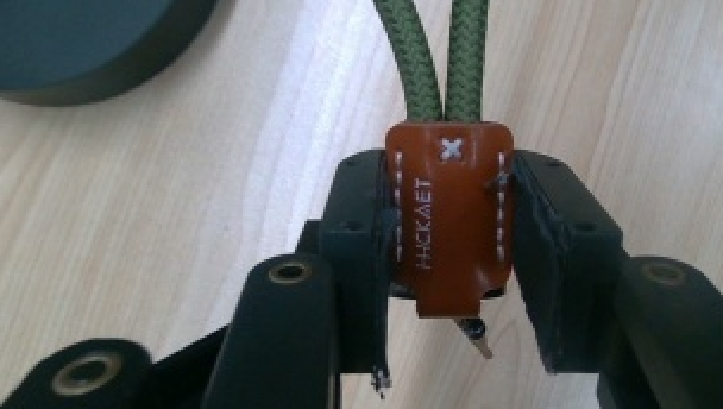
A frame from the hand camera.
Depth estimate for pixel 93,98, please. About 0.231 m.
Pixel 96,243 is how far from the camera? About 0.234 m.
Distance from camera to pixel 227,34 minus distance to pixel 153,376: what is it? About 0.166 m.
How far is pixel 93,98 located from pixel 227,34? About 0.062 m.
Distance from pixel 96,243 to pixel 153,376? About 0.190 m.
